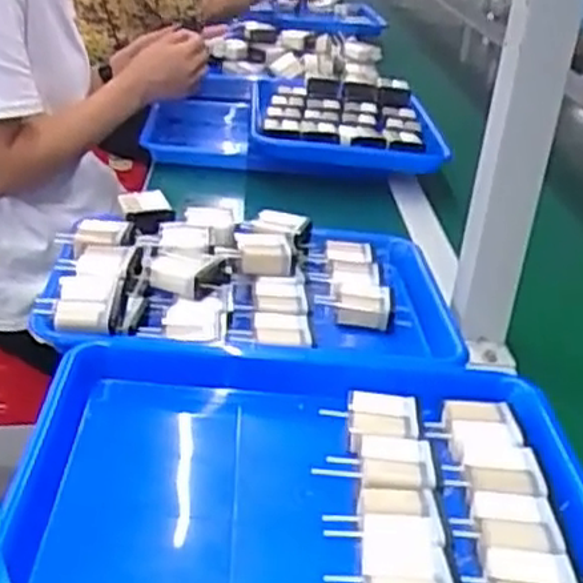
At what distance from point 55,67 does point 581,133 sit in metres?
1.30

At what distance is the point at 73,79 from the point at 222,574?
89.5 centimetres

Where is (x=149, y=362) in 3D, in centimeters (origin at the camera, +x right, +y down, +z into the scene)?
(-10.1, 5.1, 61.3)

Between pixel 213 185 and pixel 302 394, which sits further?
pixel 213 185

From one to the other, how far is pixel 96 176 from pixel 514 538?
839 millimetres

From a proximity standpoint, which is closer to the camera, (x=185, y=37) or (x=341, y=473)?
(x=341, y=473)

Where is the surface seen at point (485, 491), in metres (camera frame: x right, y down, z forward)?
(0.113, 0.117, 0.518)

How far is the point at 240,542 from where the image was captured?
19.26 inches

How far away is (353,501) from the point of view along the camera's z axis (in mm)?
509

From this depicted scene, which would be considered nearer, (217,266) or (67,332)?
(67,332)

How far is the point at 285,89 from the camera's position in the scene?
127.8cm

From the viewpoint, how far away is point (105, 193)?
118.2 cm

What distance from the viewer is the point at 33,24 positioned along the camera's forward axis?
3.707 feet

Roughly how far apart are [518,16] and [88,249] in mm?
380

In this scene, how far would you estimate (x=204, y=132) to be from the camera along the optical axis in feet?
4.22

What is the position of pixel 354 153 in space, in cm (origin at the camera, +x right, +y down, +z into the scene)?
(7.6, -16.6, 105.2)

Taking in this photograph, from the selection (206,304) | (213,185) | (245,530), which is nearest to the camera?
(245,530)

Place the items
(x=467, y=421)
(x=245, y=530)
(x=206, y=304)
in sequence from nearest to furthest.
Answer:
(x=245, y=530) < (x=467, y=421) < (x=206, y=304)

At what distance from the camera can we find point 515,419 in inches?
23.28

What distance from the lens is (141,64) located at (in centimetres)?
110.5

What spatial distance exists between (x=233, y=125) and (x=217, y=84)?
7.7 cm

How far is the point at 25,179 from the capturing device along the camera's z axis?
106.3cm

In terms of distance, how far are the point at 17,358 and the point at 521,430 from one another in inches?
30.84
